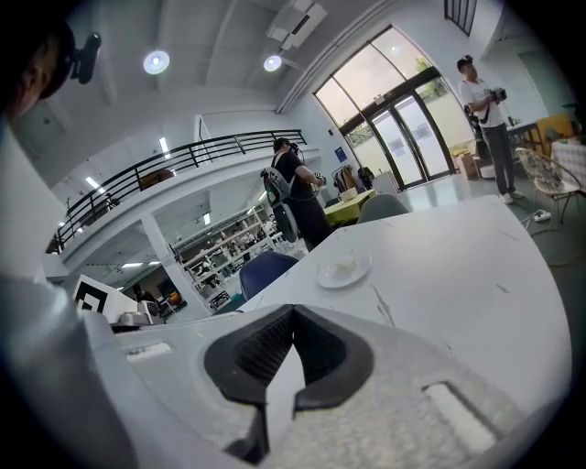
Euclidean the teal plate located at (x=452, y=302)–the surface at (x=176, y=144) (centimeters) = Not in the image
the surface at (x=370, y=114) vs the surface at (x=284, y=177) farther = surface at (x=370, y=114)
can see the plate = Yep
